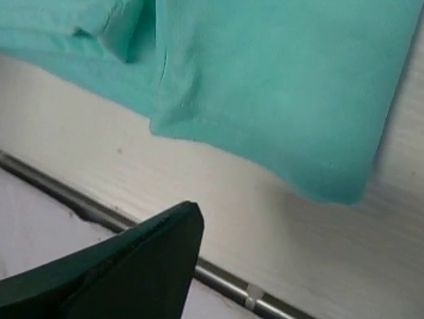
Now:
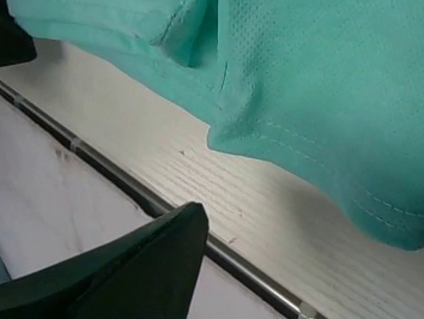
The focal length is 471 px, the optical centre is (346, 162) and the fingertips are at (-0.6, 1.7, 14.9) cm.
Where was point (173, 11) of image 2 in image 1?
[113, 3]
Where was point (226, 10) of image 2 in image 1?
[165, 1]
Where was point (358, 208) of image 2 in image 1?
[298, 173]
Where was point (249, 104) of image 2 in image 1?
[190, 90]
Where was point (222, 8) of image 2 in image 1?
[160, 1]
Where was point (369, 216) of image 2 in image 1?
[308, 179]
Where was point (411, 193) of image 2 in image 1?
[343, 153]
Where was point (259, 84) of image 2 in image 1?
[198, 71]
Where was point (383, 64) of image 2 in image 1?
[311, 41]
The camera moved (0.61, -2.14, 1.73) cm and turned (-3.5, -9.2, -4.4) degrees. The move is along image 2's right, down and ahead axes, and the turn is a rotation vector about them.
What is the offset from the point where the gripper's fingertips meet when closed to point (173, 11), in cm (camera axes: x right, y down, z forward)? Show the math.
Same point in image 1: (113, 3)
Lens distortion: small
Corrected for the turn = (113, 3) rotated by (3.5, 9.2, 4.4) degrees = (210, -33)
Parallax in y = -33 − 11 = -44 px
Pixels from centre = -33 − 162 = -195 px
Depth = (focal length × move down − pixels from centre × move ahead) / parallax = (471 × (-2.14) − (-195) × 1.73) / (-44) = (-1007.94 − (-337.35)) / (-44) = -670.59 / (-44) = 15.2 cm
Right of the camera = (x − centre x) × depth / focal length = (173 − 346) × 15.2 / 471 = -5.6 cm
Down from the camera = (y − centre y) × depth / focal length = (11 − 162) × 15.2 / 471 = -4.9 cm
Offset = (right, down, depth) − fingertips = (-5.6, -4.9, 15.2) − (-0.6, 1.7, 14.9) = (-5.0, -6.6, 0.3) cm
Between the fingers? no
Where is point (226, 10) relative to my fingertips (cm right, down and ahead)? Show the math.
Same point in image 1: (165, 1)
Lens distortion: small
Corrected for the turn = (165, 1) rotated by (3.5, 9.2, 4.4) degrees = (258, -34)
Parallax in y = -34 − 10 = -44 px
Pixels from centre = -34 − 162 = -196 px
Depth = (focal length × move down − pixels from centre × move ahead) / parallax = (471 × (-2.14) − (-196) × 1.73) / (-44) = (-1007.94 − (-339.08)) / (-44) = -668.86 / (-44) = 15.2 cm
Right of the camera = (x − centre x) × depth / focal length = (226 − 346) × 15.2 / 471 = -3.9 cm
Down from the camera = (y − centre y) × depth / focal length = (10 − 162) × 15.2 / 471 = -4.9 cm
Offset = (right, down, depth) − fingertips = (-3.9, -4.9, 15.2) − (-0.6, 1.7, 14.9) = (-3.3, -6.6, 0.3) cm
Between the fingers? no
